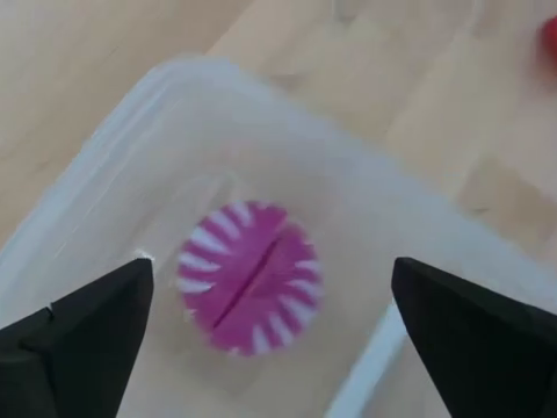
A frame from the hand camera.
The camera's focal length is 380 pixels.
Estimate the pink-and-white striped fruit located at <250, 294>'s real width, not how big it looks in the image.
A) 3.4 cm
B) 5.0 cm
B
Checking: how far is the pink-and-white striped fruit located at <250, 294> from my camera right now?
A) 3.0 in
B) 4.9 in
B
